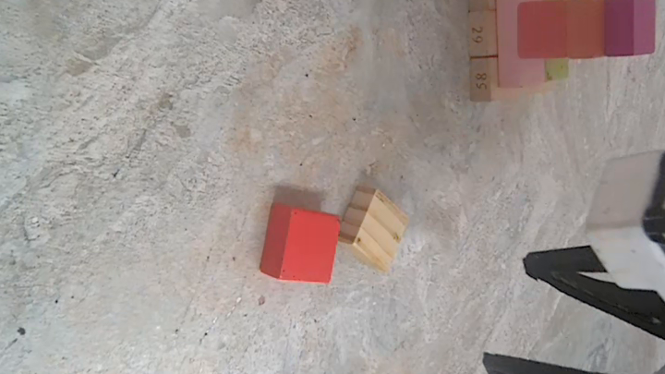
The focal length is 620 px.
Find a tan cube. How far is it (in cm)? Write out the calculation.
Pixel: (371, 230)
Edges: (358, 259), (388, 199)
Size in pixels = sqrt((388 - 358)**2 + (259 - 199)**2) = 67 px
Real size ~ 3.2 cm
Depth = focal length * real size / size in pixels = 620 * 3.2 / 67 = 29.6 cm
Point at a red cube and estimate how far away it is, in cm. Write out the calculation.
Pixel: (304, 234)
Edges: (266, 238), (334, 253)
Size in pixels = sqrt((334 - 266)**2 + (253 - 238)**2) = 70 px
Real size ~ 3.2 cm
Depth = focal length * real size / size in pixels = 620 * 3.2 / 70 = 28.3 cm
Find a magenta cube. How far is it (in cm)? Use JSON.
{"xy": [630, 11], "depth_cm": 35.3}
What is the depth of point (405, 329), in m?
0.35
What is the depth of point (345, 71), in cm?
30.5
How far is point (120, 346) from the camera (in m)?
0.23
